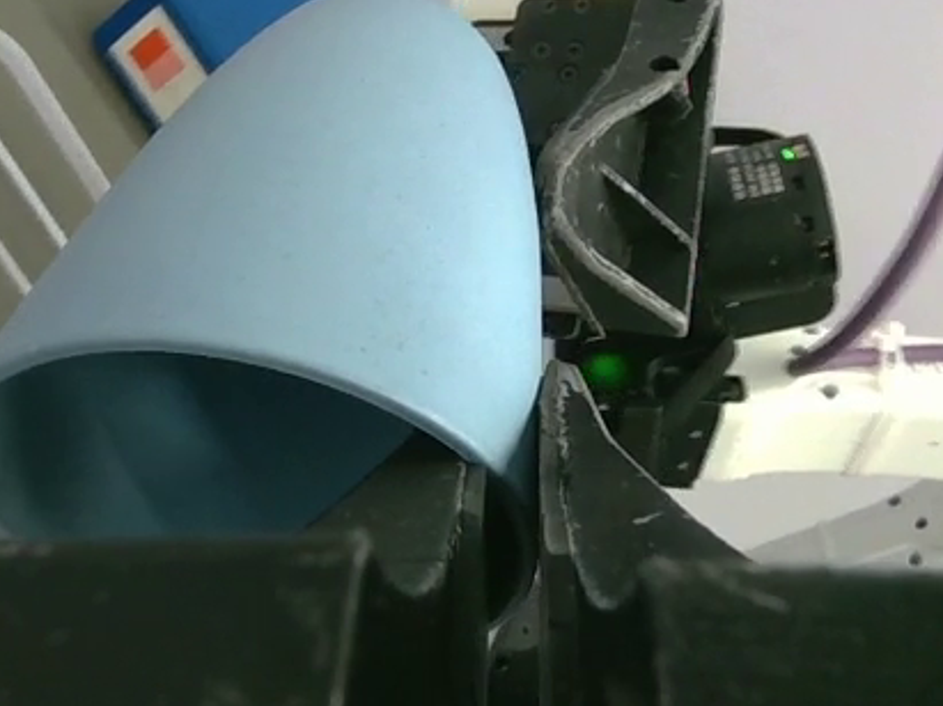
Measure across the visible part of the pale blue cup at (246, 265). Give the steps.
Real size: about 6.3 cm
Edge pixels: (61, 254), (537, 283)
Apparent size = sqrt((537 - 61)^2 + (283 - 254)^2) = 477 px
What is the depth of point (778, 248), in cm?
30.6
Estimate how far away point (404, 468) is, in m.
0.098
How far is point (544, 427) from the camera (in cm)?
11.3
